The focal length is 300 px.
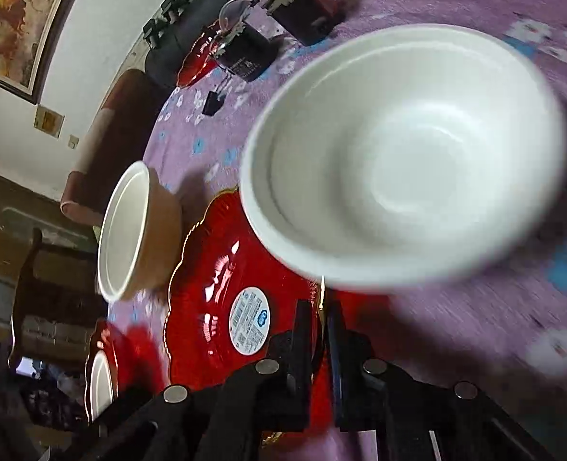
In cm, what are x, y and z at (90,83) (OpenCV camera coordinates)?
(-141.1, -103.1, 158.3)

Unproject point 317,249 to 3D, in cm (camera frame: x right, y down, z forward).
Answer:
(1.2, 0.7, 10.7)

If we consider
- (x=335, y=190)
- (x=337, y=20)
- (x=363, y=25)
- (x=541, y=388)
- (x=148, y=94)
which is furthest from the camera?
(x=148, y=94)

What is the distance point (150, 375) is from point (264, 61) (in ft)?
1.21

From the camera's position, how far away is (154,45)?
1.27m

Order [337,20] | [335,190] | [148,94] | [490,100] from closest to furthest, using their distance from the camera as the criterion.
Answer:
[490,100] → [335,190] → [337,20] → [148,94]

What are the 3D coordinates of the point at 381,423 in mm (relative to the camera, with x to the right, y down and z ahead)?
(23, 48, 59)

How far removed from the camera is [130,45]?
138.9 centimetres

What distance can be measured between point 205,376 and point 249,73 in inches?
12.01

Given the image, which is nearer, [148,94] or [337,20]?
[337,20]

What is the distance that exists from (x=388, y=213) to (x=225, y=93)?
1.010ft

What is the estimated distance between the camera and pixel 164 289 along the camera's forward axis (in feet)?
0.97

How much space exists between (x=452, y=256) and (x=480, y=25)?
16.5 centimetres

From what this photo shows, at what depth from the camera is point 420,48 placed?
0.391ft

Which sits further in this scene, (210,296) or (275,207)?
(210,296)

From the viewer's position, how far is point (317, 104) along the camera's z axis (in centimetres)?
16.1

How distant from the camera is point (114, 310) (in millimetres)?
408

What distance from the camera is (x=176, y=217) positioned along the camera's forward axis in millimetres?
286

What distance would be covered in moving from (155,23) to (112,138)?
0.69 meters

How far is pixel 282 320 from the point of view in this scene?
0.16 meters

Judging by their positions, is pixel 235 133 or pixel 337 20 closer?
pixel 337 20

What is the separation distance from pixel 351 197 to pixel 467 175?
60 mm

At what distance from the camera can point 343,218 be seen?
0.457 feet
